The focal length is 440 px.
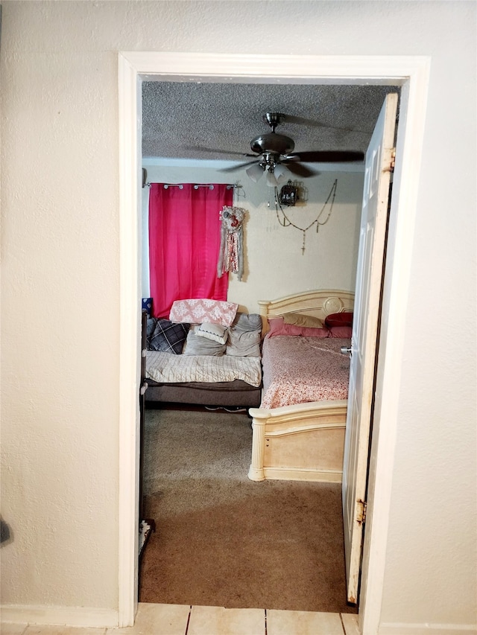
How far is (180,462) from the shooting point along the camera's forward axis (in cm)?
311

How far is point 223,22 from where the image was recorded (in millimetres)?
1451

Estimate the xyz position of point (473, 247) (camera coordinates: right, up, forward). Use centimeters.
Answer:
(81, 24, 150)

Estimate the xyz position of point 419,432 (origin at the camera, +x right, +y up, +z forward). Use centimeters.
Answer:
(67, -43, 161)

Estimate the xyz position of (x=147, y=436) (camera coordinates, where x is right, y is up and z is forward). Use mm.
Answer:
(-723, -952, 3484)

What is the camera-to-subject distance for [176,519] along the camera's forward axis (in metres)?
2.47

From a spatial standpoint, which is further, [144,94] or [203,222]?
[203,222]

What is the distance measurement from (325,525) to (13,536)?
1599 millimetres

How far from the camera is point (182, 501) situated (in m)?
2.65

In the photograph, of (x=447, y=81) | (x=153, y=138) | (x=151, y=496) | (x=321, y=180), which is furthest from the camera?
(x=321, y=180)

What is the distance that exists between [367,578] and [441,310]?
1.06 m

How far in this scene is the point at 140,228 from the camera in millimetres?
1643

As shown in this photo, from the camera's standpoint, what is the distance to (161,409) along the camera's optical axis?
4.03 metres

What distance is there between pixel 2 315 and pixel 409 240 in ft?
4.90

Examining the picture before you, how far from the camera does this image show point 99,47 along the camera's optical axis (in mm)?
1479

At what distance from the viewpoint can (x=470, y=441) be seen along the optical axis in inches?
63.4

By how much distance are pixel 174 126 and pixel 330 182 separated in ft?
6.62

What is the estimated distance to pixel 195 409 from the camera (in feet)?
13.2

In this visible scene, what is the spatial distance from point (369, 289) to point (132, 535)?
137 centimetres

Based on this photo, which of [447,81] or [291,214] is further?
[291,214]

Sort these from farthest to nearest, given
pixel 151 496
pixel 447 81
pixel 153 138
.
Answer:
pixel 153 138 → pixel 151 496 → pixel 447 81

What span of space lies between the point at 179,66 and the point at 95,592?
2.00m

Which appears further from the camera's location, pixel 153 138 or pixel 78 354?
pixel 153 138
